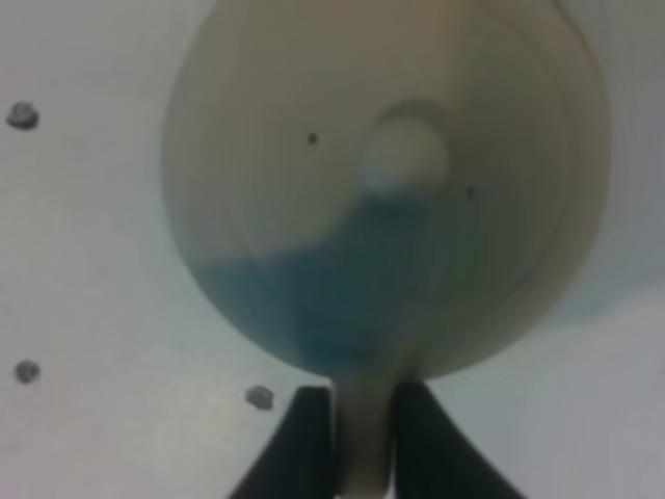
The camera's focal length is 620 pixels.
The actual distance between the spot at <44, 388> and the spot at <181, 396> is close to 3.8 cm.
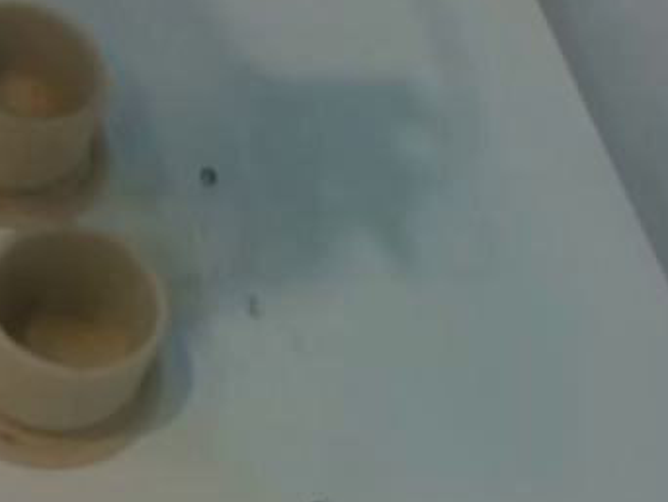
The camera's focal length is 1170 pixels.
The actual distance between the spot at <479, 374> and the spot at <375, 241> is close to 6.6 cm.
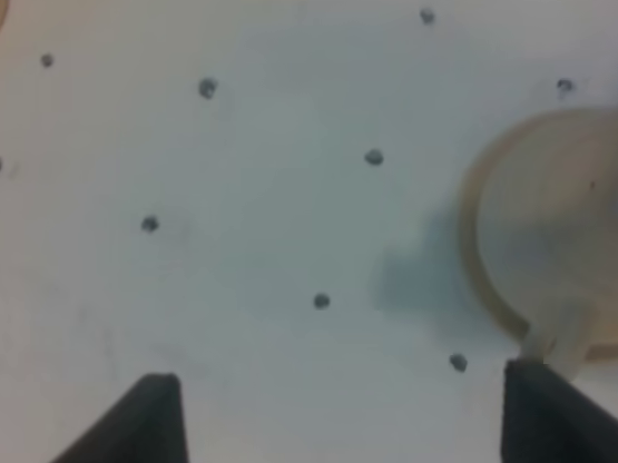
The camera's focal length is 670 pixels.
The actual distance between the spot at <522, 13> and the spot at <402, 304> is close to 14.8 cm.
